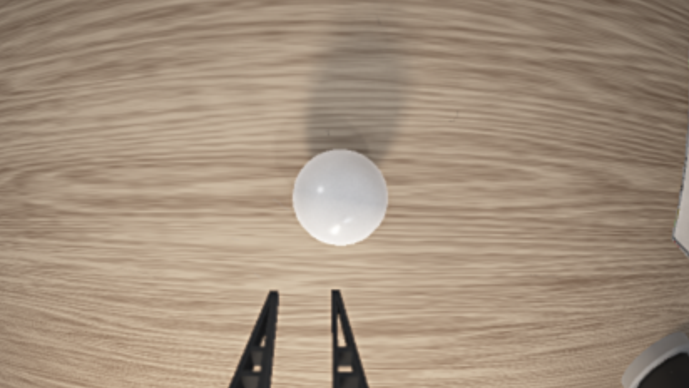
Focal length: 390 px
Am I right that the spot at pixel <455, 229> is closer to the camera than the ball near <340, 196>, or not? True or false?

False

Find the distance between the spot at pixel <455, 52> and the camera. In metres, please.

Around 0.166 m

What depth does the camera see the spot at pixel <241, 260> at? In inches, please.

Around 8.7 in

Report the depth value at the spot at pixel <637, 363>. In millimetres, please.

Around 290 mm

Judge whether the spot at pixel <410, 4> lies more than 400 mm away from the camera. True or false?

False

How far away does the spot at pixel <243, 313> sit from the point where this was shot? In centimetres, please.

Around 24.3 cm

